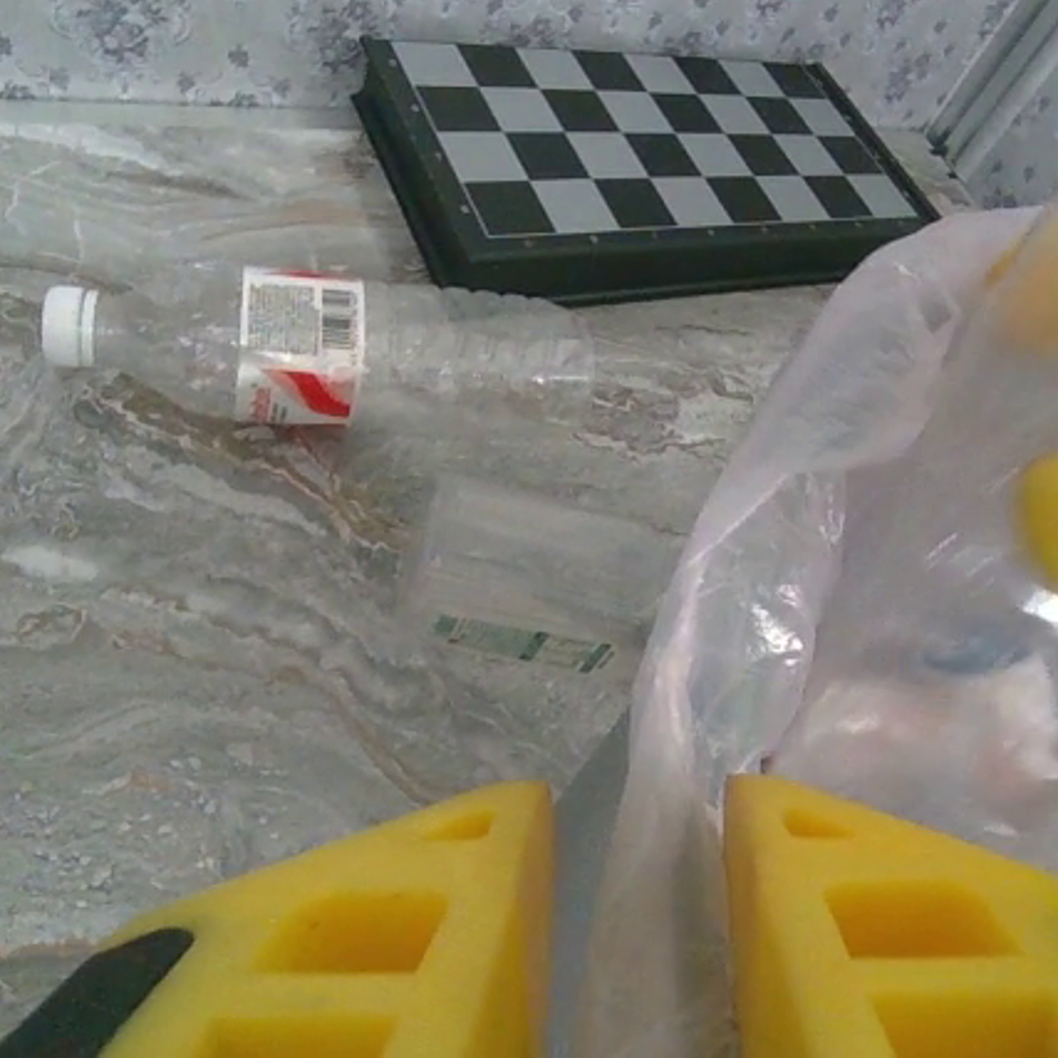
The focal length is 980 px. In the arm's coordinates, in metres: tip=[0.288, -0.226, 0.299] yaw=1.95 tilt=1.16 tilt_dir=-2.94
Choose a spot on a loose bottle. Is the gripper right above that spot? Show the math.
Loose bottle: pixel (310, 338)
Spot straight below the gripper: (632, 830)
Gap right in the image ≈ -0.056 m
Gap up in the image ≈ 0.255 m
Image right, in the arm's axes = (cos(yaw), sin(yaw)) = (cos(1.95), sin(1.95)) = (-0.370, 0.929)
Image up, in the arm's axes = (-sin(yaw), cos(yaw)) = (-0.929, -0.370)
Move = gap right × image right + gap up × image up = -0.056 × (-0.370, 0.929) + 0.255 × (-0.929, -0.370) = (-0.216, -0.146) m
Goal = tip + move = (0.288, -0.226) + (-0.216, -0.146) = (0.072, -0.372) m
Length of the move = √((-0.216)² + (-0.146)²) = 0.261 m
Lined up (within 0.02 m)? 0.261 ≥ 0.02, so no
